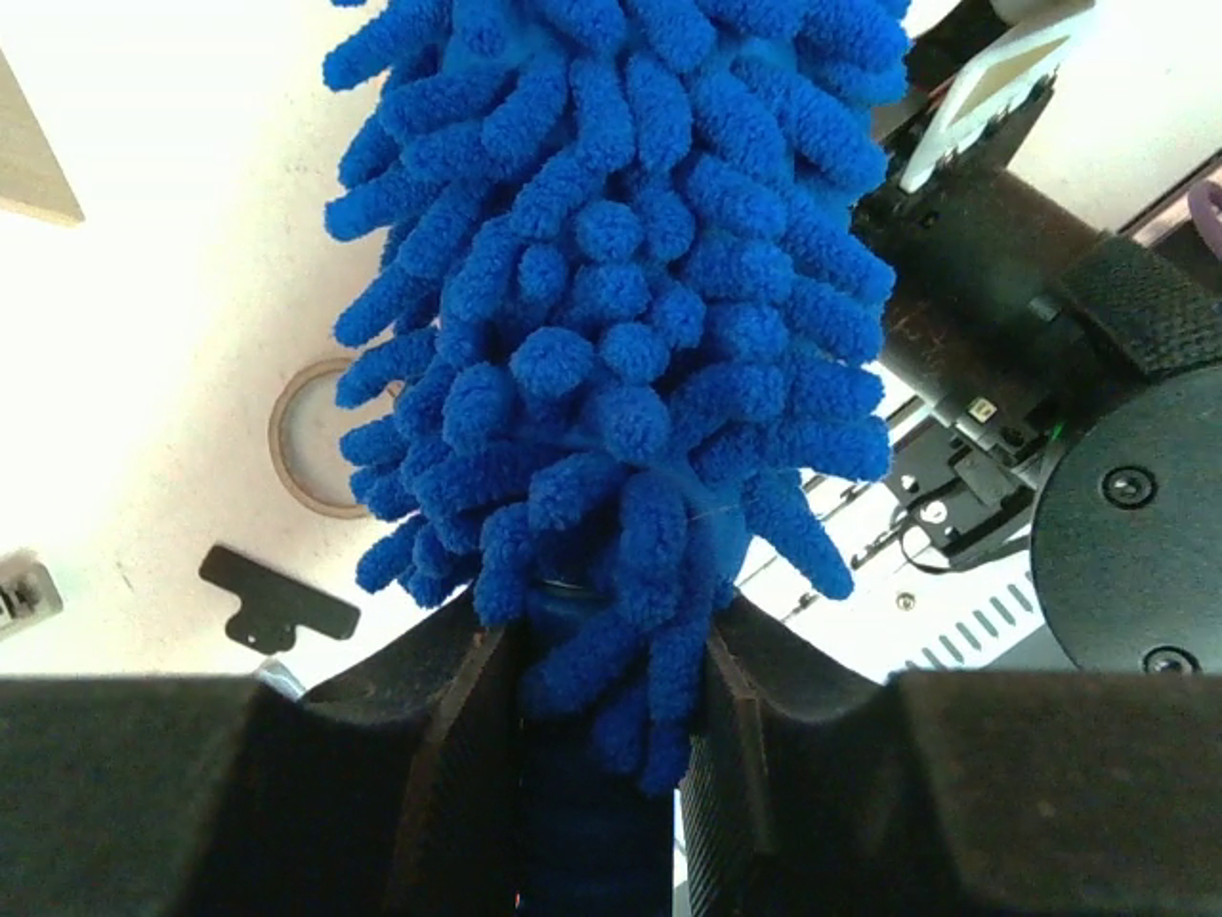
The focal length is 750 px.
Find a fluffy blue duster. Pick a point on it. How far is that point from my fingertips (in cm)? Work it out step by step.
Where the fingertips would meet: pixel (602, 548), depth ≈ 14.9 cm
Fluffy blue duster: pixel (621, 306), depth ≈ 10.2 cm
Forward = object depth - fingertip depth = 10.2 - 14.9 = -4.7 cm
Right of the fingertips ≈ 0.3 cm
Down from the fingertips ≈ -3.8 cm
Straight-line distance = √(forward² + right² + down²) = √((-4.7)² + 0.3² + (-3.8)²) = 6.1 cm
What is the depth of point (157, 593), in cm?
46.1
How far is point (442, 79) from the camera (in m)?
0.105
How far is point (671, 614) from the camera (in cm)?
10.2
